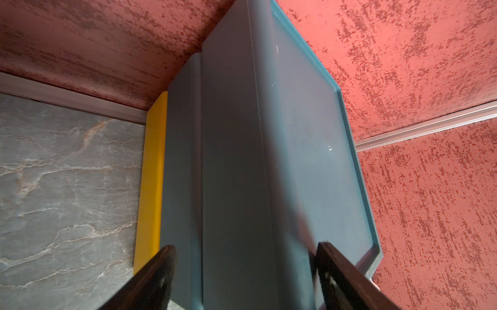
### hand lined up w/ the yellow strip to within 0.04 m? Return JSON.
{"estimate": false}

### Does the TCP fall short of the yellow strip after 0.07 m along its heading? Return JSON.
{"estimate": true}

